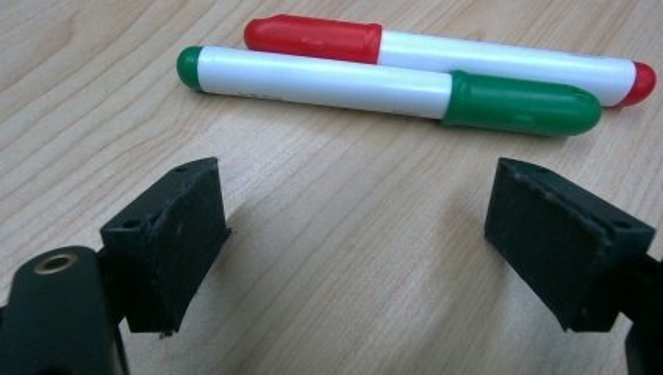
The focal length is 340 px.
Give me the range from the camera to the red marker at (618, 78). Round it.
11 cm
Along its longest axis, how long is the green marker at (458, 97)? Round it.
13 cm
